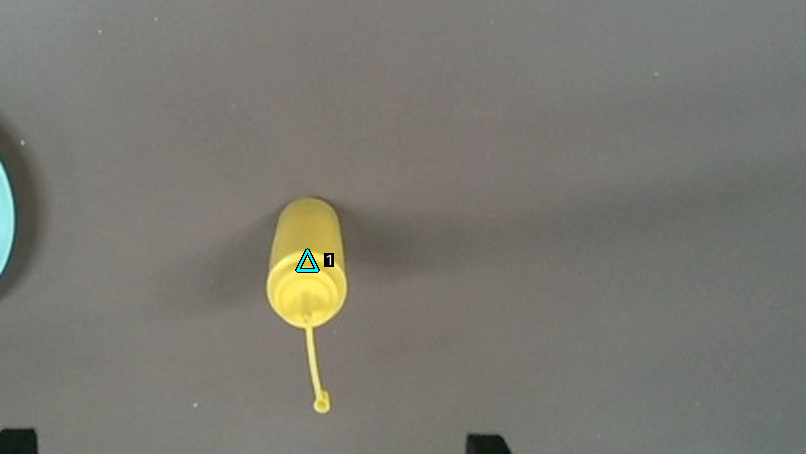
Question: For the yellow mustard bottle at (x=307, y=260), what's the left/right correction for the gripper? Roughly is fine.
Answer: right 14 millimetres

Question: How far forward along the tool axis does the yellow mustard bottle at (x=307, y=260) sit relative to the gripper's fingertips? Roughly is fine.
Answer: 275 millimetres

